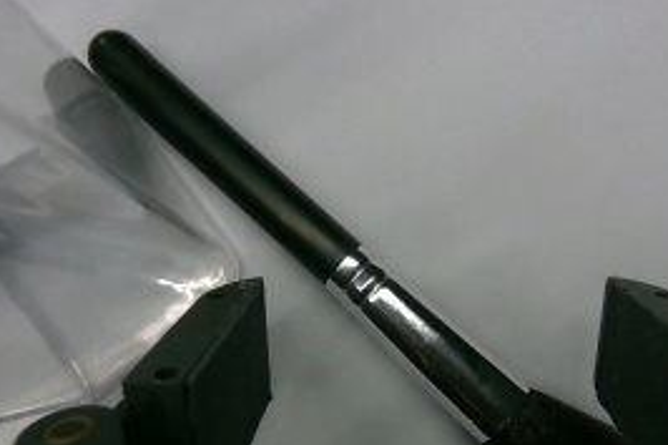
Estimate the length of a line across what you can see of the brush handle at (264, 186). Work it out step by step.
Actual size ~ 12.2 cm
Edges: (103, 33), (508, 420)
Apparent size = sqrt((508 - 103)**2 + (420 - 33)**2) = 560 px
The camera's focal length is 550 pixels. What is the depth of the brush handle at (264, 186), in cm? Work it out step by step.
Distance = focal length * actual size / apparent size = 550 * 12.2 / 560 = 12.0 cm
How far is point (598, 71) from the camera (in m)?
0.133
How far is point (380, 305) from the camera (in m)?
0.115
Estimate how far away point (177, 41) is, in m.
0.131
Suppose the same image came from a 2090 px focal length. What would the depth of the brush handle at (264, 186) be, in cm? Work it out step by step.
Distance = focal length * actual size / apparent size = 2090 * 12.2 / 560 = 45.5 cm
